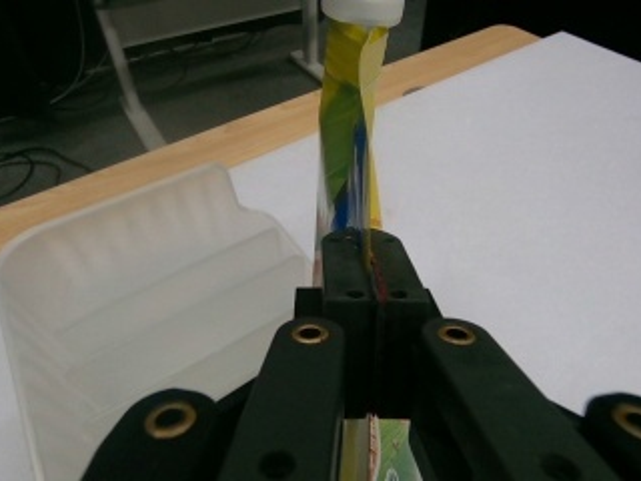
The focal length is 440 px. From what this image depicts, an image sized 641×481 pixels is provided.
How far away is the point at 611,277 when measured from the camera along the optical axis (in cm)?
31.0

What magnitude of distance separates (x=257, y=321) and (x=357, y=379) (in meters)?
0.202

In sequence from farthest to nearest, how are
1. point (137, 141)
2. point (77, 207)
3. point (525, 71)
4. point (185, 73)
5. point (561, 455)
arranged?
point (185, 73)
point (137, 141)
point (525, 71)
point (77, 207)
point (561, 455)

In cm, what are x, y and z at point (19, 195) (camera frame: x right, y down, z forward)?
(-96.8, -14.5, 137.3)

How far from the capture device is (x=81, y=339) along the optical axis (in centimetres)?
24.4

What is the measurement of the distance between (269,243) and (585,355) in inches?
8.40

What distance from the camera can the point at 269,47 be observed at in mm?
1991

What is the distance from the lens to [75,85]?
174.1cm

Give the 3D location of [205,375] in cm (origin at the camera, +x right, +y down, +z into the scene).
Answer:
(-6.7, 7.9, 25.3)

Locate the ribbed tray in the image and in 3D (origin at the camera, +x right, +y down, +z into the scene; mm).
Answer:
(131, 301), at (-117, 38, 265)

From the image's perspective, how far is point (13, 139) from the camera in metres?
1.565

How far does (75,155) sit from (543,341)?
1.626 metres

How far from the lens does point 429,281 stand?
30.7cm

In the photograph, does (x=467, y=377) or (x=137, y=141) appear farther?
(x=137, y=141)

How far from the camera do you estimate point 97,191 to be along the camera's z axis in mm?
394

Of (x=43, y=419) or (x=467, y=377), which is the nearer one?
(x=467, y=377)

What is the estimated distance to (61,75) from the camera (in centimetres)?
169.7

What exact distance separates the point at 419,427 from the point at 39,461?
143 millimetres

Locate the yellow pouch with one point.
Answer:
(351, 151)
